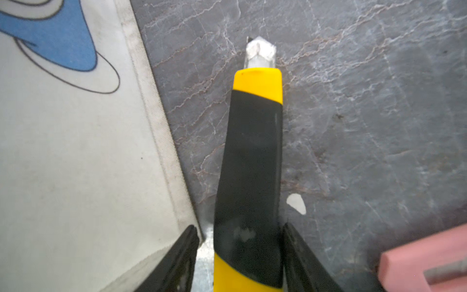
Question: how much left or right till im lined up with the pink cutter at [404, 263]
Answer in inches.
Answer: It's 3.0 in right.

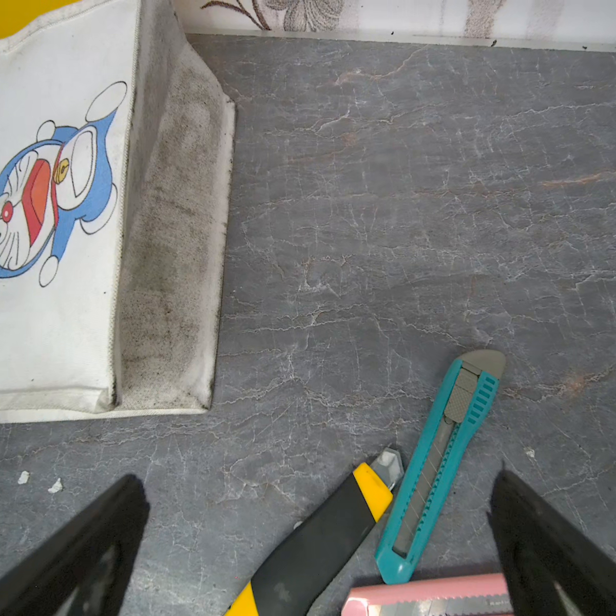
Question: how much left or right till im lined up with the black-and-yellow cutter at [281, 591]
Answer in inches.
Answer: It's 0.8 in left.

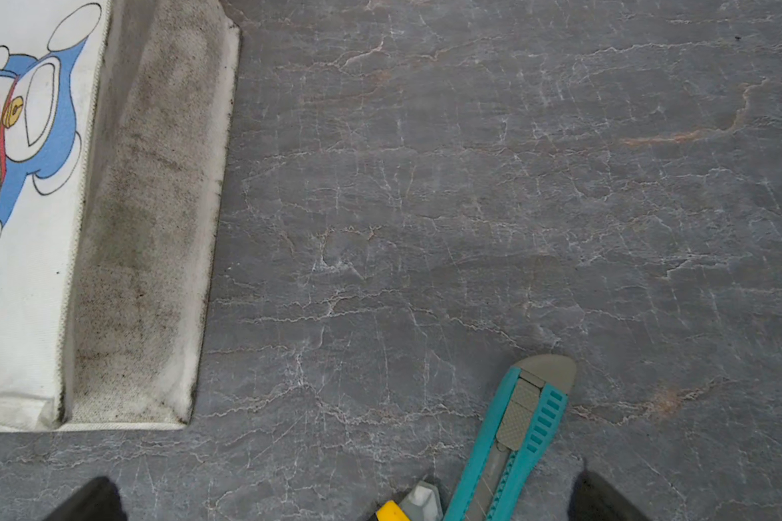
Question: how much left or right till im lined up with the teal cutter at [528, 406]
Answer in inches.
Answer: It's 4.0 in right.

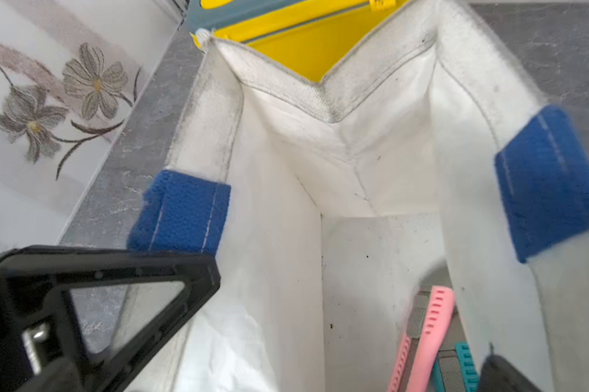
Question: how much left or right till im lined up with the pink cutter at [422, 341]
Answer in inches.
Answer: It's 4.3 in right.

